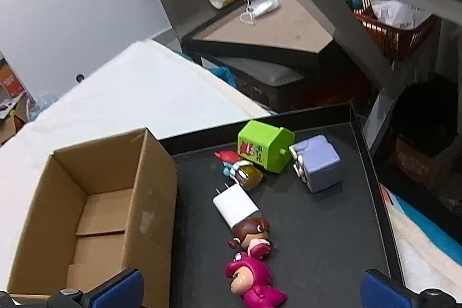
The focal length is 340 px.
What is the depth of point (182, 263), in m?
0.355
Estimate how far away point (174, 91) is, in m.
0.556
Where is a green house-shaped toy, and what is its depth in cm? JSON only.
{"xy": [264, 146], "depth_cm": 36.2}
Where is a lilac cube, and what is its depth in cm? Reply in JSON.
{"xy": [316, 162], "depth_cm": 33.9}
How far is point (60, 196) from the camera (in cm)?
37.9
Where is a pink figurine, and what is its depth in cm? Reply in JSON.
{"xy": [257, 292], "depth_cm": 29.1}
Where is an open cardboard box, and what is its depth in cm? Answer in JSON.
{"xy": [96, 217], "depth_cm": 40.9}
